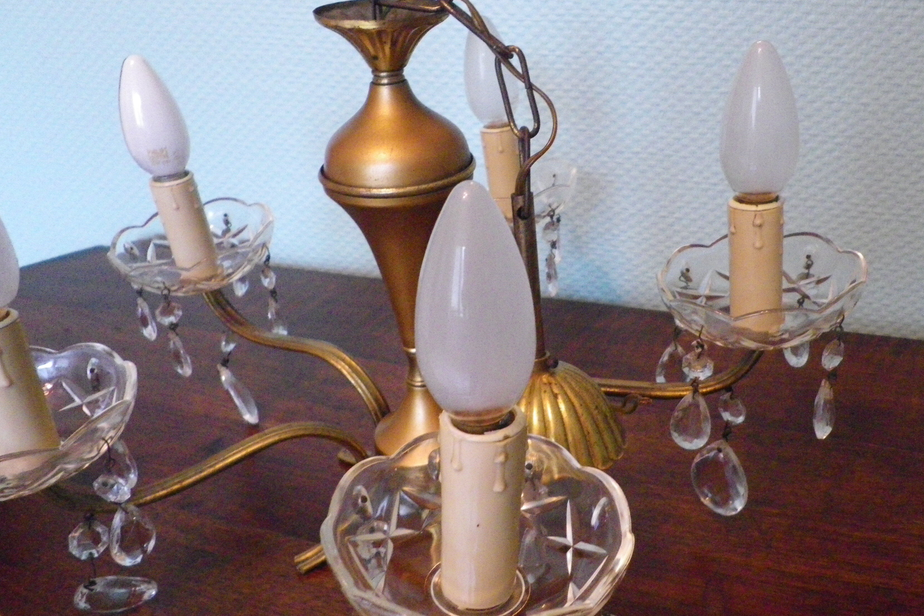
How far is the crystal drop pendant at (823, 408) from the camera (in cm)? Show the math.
Edge pixels: (827, 379), (822, 439)
Real size ≈ 2.9 cm
Apparent size = √((827 − 822)² + (439 − 379)²) = 60 px
Focal length ≈ 900 px
Depth = focal length × real size / apparent size = 900 × 2.9 / 60 = 43.5 cm
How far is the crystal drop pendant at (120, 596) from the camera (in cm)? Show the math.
Edge pixels: (74, 594), (155, 594)
Real size ≈ 3.7 cm
Apparent size = 155 − 74 = 81 px
Depth = focal length × real size / apparent size = 900 × 3.7 / 81 = 41.1 cm
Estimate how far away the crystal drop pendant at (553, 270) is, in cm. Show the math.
Edge pixels: (552, 242), (552, 296)
Real size ≈ 3.7 cm
Apparent size = 296 − 242 = 54 px
Depth = focal length × real size / apparent size = 900 × 3.7 / 54 = 61.7 cm
